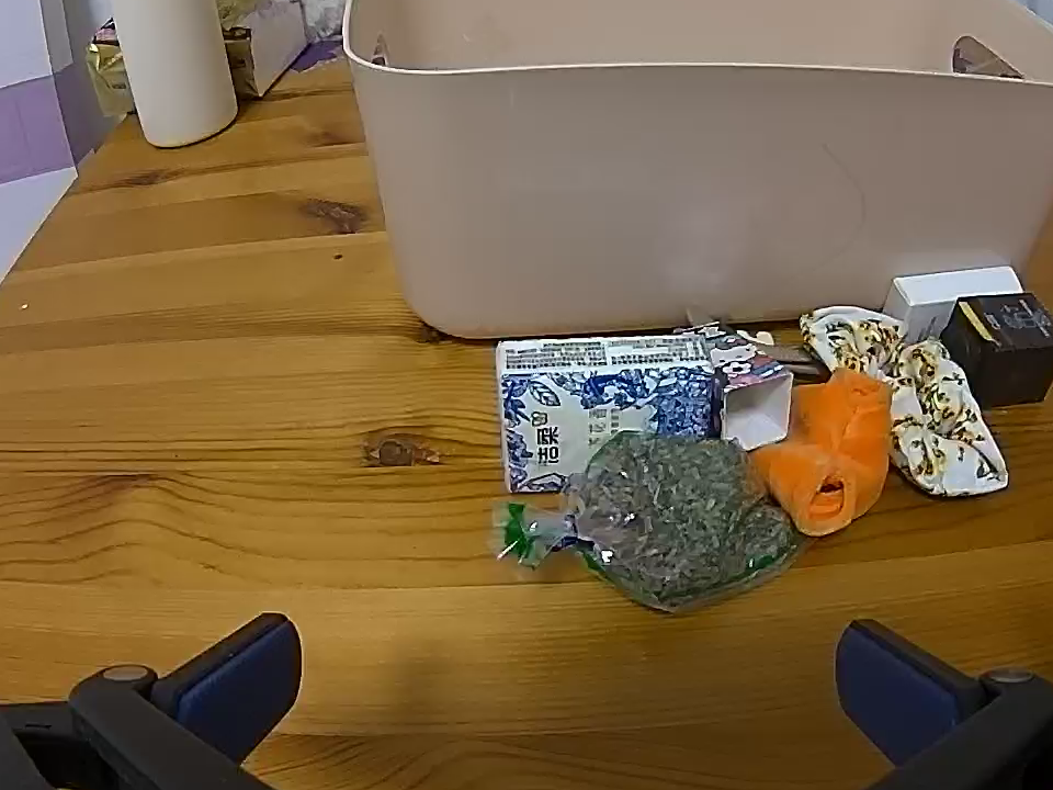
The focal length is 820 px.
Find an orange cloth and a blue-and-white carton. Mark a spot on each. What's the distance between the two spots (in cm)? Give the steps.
Orange cloth: pixel (829, 471), depth: about 24.3 cm
Blue-and-white carton: pixel (567, 392), depth: about 24.3 cm
Gap in the image plane: about 8.4 cm
Depth gap = 24.3 - 24.3 = 0.0 cm
Distance = sqrt(gap in the image plane^2 + depth gap^2) = sqrt(8.4^2 + 0.0^2) = 8.4 cm
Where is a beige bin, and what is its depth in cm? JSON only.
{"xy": [615, 124], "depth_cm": 23.4}
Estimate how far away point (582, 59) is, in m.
0.406
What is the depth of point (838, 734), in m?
0.207
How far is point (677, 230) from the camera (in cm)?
27.1
